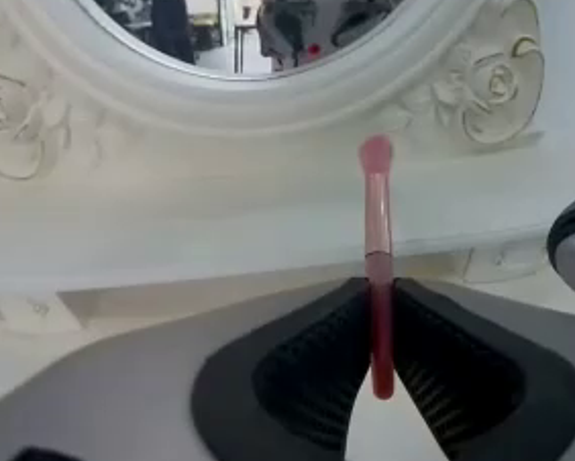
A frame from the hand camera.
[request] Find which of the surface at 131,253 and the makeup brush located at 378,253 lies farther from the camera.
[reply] surface at 131,253
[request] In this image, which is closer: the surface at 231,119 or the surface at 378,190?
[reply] surface at 378,190
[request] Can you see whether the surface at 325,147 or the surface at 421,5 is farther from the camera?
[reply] surface at 325,147
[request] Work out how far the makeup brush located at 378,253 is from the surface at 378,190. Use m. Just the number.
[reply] 0.032
